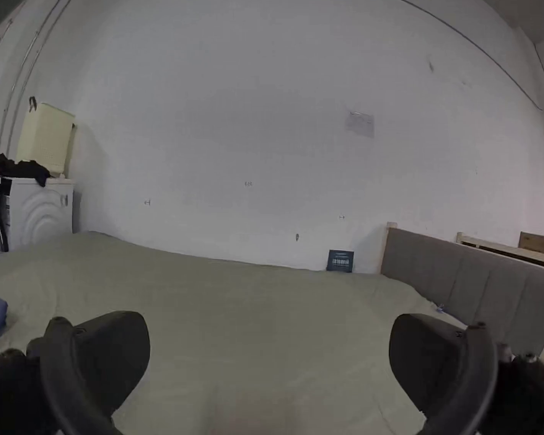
Is it more than 8 feet from the camera to the surface at 233,30? (yes/no)
No

From where this photo was taken, how far away is the surface at 151,158, in feet?
~4.0 feet

How far is the surface at 444,313 away from the surface at 406,137, in feet?
~4.0 feet

